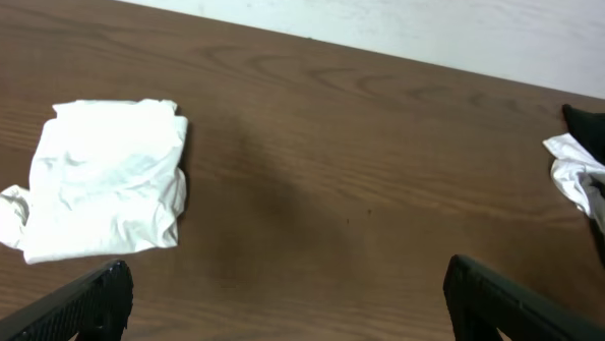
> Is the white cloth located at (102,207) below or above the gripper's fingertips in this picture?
above
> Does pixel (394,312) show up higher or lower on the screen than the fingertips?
lower
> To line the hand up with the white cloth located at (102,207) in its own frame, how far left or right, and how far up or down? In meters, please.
0.189 meters left, then 0.127 meters down
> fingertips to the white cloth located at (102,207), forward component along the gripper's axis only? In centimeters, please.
approx. 21.7 centimeters
